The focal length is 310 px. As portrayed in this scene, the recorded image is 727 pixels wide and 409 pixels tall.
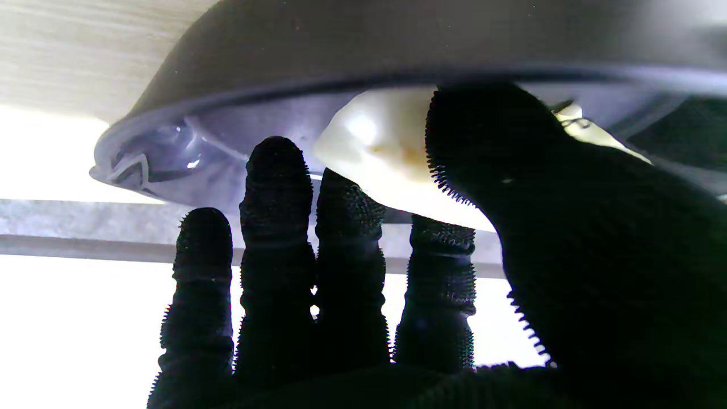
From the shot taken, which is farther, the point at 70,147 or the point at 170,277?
the point at 170,277

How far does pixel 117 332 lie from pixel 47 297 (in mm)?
86

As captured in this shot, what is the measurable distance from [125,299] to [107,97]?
0.326m

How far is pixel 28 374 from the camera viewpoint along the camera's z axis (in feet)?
1.057

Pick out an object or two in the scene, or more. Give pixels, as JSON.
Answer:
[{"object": "pale dumpling", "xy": [375, 149]}]

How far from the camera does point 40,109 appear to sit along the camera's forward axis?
0.407 ft

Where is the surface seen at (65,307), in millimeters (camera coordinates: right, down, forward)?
(-317, 112, 338)

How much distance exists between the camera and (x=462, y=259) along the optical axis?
0.110m

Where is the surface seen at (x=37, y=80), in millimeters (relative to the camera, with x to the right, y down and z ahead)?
(-106, -43, 102)

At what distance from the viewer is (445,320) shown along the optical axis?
101 mm

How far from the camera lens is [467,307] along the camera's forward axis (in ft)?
0.346

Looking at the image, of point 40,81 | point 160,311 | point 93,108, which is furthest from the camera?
point 160,311

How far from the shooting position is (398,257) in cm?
45.0

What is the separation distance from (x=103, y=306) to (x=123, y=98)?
339 mm

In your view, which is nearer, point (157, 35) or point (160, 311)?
point (157, 35)

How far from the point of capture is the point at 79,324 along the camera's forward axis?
1.106ft

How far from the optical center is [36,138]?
15.9 cm
